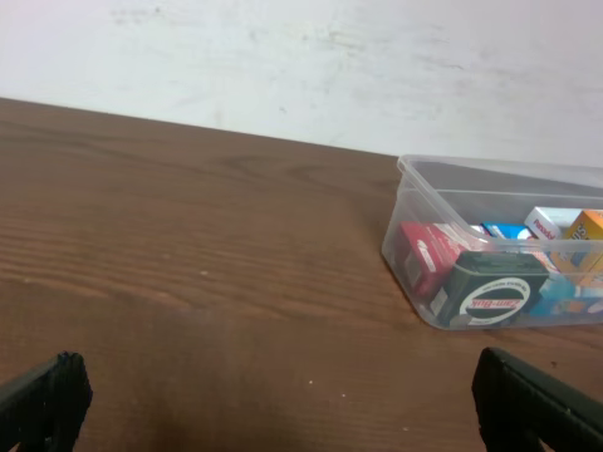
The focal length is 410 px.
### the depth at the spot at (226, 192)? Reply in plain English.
Its depth is about 451 millimetres.

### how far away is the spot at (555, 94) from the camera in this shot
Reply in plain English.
584 millimetres from the camera.

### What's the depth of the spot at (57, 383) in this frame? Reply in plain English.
82 millimetres or so.

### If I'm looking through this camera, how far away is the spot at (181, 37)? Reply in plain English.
512 millimetres or so.

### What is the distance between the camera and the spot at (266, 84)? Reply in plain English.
551 millimetres, roughly.

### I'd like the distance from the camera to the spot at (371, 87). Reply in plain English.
562 millimetres.

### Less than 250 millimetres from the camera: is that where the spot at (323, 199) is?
no

